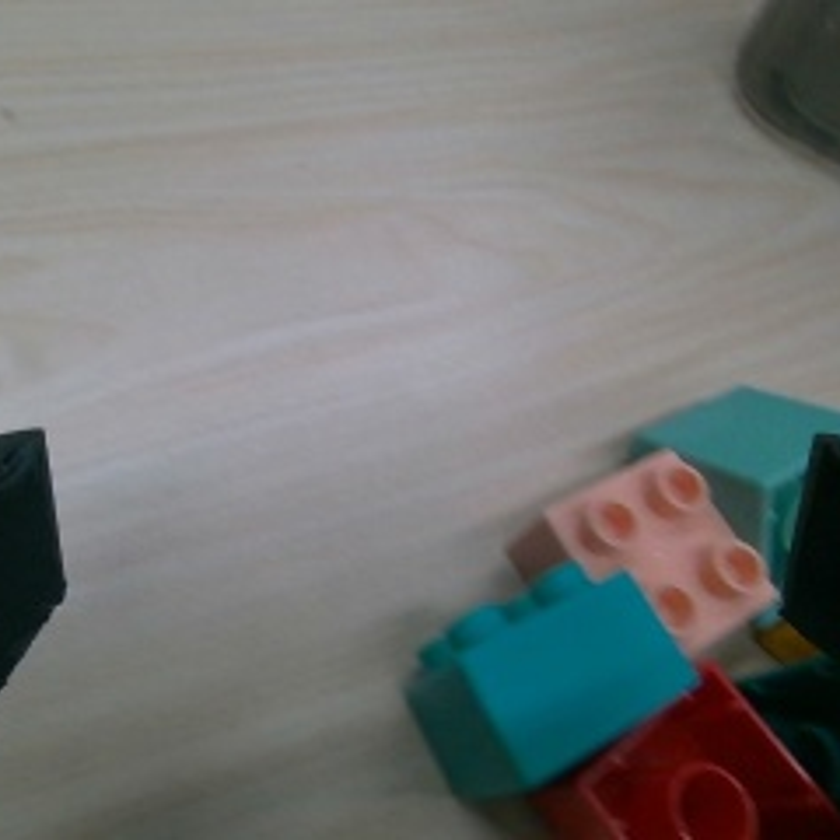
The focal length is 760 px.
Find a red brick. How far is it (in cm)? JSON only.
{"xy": [687, 789], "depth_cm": 11.4}
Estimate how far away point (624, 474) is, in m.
0.134
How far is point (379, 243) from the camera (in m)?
0.179
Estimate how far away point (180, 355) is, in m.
0.156
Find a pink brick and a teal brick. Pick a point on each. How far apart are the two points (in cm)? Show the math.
Pink brick: at (652, 533), depth ≈ 13.1 cm
Teal brick: at (551, 684), depth ≈ 10.7 cm
Gap across the image ≈ 3.0 cm
Depth gap = 13.1 − 10.7 = 2.4 cm
Straight-line distance = √(gap across the image² + depth gap²) = √(3.0² + 2.4²) = 3.8 cm
